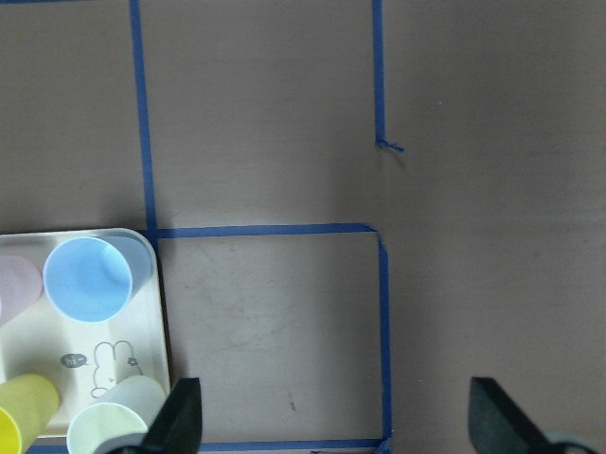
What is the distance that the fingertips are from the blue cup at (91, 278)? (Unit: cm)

The blue cup at (91, 278) lies roughly 35.9 cm from the fingertips.

